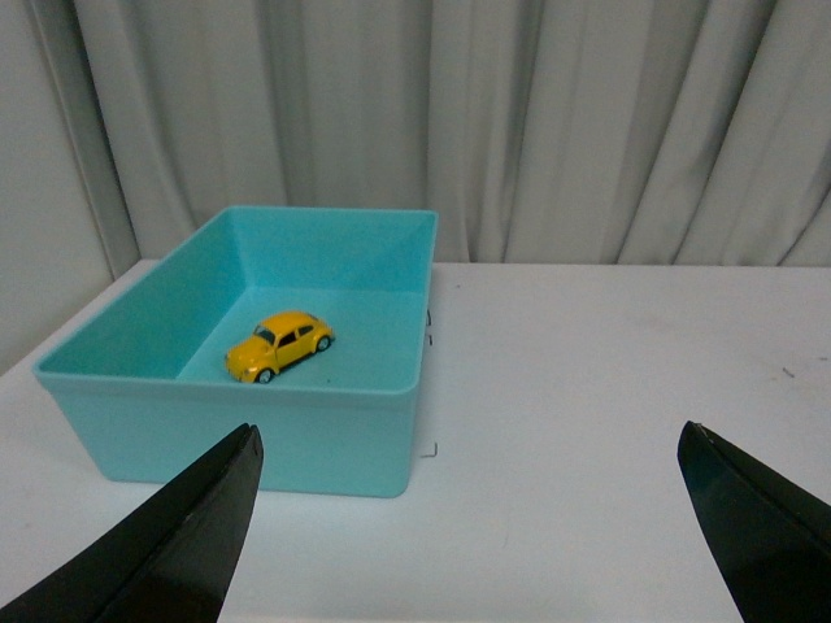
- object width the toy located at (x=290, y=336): 4.8 cm
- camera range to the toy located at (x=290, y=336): 47.8 cm
